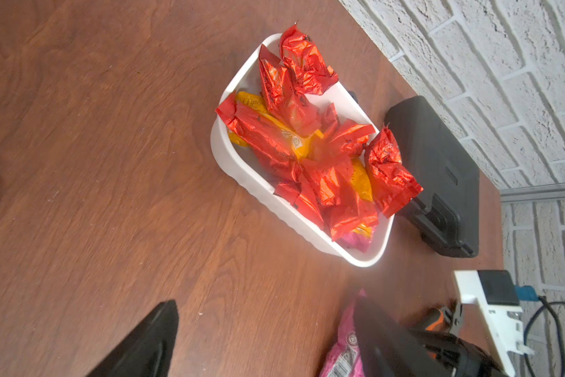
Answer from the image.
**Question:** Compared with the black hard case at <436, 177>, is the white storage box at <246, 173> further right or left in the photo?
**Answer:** left

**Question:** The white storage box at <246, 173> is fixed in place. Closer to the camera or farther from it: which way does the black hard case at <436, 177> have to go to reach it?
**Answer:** closer

